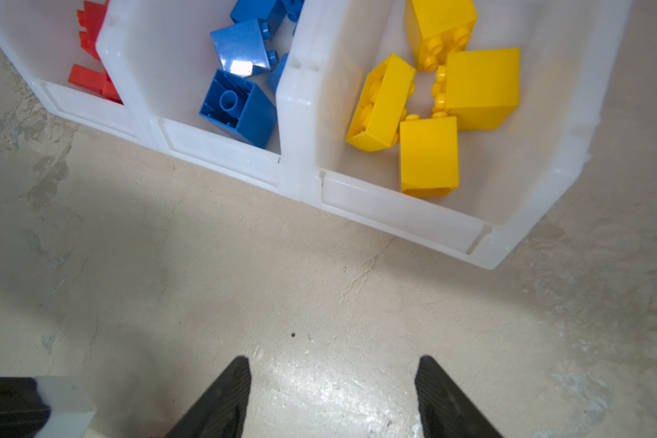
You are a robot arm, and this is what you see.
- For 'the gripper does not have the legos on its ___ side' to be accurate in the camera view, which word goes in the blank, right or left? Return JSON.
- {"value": "left"}
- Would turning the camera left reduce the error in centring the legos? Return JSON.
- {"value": "no"}
